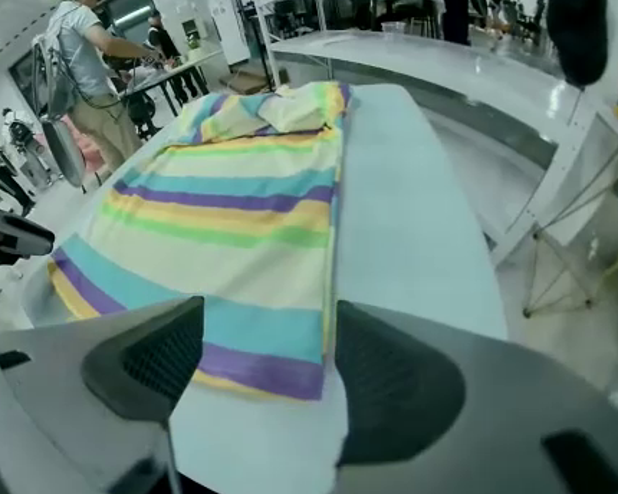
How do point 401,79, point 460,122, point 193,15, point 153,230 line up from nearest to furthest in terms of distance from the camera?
point 153,230 < point 460,122 < point 401,79 < point 193,15

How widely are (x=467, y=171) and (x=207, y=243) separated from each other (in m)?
1.086

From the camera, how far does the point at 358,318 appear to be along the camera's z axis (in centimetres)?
8.7

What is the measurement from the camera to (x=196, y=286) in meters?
0.183

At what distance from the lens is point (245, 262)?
192 millimetres

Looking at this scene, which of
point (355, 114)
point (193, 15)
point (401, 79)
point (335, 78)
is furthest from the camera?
point (193, 15)

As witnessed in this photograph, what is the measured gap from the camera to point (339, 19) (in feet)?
11.605

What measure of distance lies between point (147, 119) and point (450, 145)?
1.967 metres

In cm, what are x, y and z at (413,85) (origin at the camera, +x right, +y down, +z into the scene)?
(76.9, -104.9, 119.2)

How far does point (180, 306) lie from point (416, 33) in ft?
12.210

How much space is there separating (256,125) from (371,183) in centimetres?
22.3

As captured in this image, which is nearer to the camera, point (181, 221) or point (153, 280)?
point (153, 280)

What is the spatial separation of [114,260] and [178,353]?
232mm

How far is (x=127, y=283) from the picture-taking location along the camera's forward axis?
0.620ft

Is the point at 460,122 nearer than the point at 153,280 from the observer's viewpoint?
No

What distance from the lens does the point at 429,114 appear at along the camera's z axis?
3.759ft

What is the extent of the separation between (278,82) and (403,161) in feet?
6.272

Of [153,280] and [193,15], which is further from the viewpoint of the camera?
[193,15]

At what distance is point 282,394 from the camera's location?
5.36 inches

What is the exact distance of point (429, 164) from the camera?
9.30 inches

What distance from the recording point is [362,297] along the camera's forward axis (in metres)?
0.169

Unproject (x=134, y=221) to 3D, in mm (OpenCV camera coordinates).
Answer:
(-242, -25, 244)

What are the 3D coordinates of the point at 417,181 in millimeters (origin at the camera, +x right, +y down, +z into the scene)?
(121, -66, 225)
